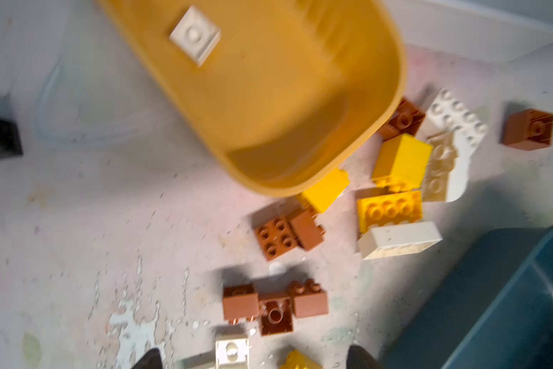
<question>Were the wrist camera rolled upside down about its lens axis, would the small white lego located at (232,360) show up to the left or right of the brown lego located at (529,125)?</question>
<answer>right</answer>
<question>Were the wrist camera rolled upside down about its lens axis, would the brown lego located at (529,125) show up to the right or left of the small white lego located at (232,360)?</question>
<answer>left</answer>
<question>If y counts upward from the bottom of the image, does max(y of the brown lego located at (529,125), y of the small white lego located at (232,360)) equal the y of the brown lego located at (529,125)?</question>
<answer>yes</answer>
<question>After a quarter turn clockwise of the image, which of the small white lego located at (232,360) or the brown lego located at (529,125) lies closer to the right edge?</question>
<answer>the brown lego</answer>
